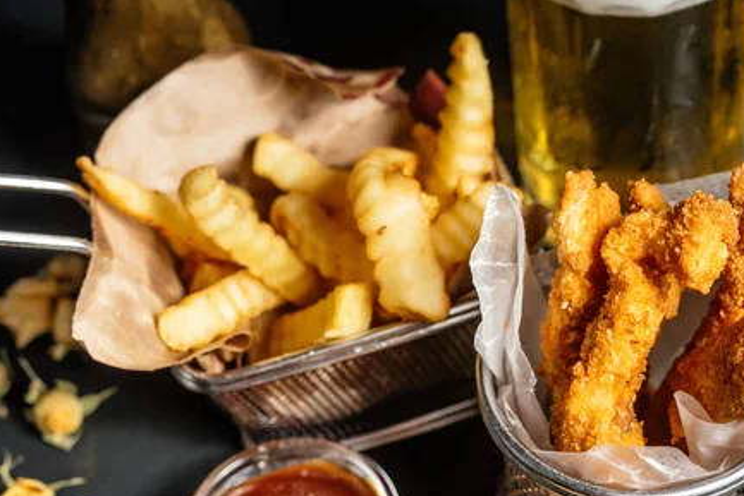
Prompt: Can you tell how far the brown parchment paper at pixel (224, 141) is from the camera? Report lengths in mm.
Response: 701 millimeters.

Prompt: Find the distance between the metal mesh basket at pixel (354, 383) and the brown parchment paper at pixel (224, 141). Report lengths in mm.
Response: 105 millimeters.

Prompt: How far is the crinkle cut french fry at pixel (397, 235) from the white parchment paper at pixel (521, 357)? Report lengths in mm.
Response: 62 millimeters.

